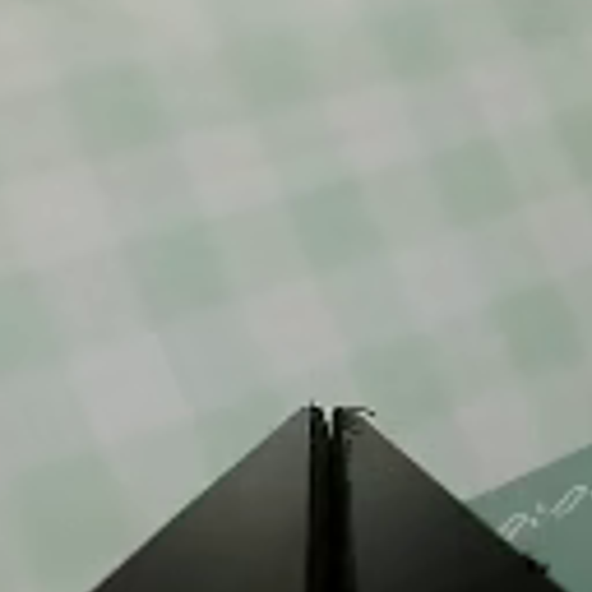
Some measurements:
Judge whether pixel [94, 113] lies more than 0.4 m away from the camera.

yes

Distance of pixel [423, 344] from camera < 0.3 m?

no

What's the distance from my viewpoint to pixel [557, 43] in metres?

0.578

Can you tell how far pixel [168, 39] is from the camera in metres?

0.507

Depth reading at pixel [210, 344] in metres?

0.473

Camera-to-pixel [215, 57] range in metres?

0.512

Tell me the distance from the camera to pixel [247, 437]. Measure in metres.

0.467

How much distance lies between pixel [215, 57] and pixel [423, 344], point to point in metres?

0.163

